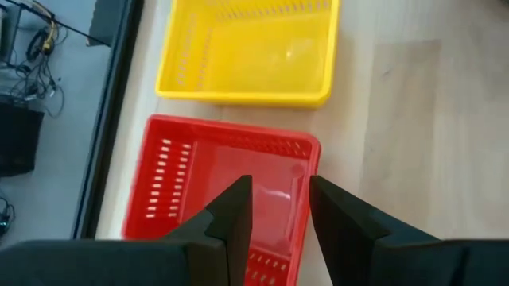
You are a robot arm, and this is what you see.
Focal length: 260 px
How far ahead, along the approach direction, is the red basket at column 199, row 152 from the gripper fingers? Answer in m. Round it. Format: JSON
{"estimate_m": 0.15}

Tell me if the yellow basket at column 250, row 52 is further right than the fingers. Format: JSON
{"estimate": false}

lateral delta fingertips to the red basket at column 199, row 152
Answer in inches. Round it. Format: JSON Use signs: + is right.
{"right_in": -3}

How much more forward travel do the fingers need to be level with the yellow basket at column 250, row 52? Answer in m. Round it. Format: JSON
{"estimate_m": 0.18}

